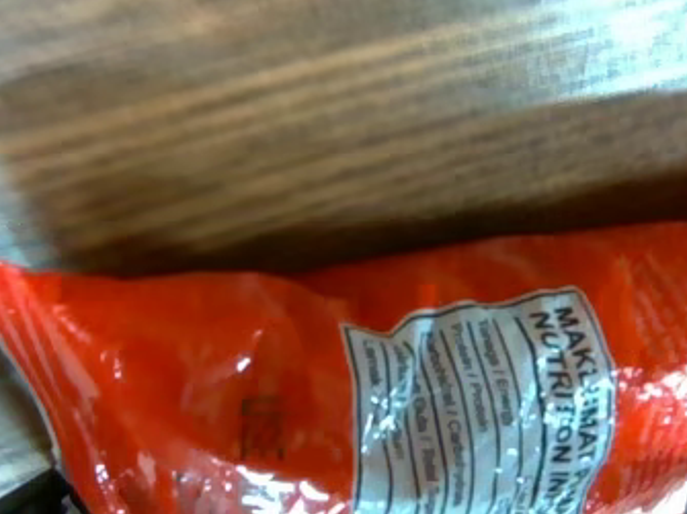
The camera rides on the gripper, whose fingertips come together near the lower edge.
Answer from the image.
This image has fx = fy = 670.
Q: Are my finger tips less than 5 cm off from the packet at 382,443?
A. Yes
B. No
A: A
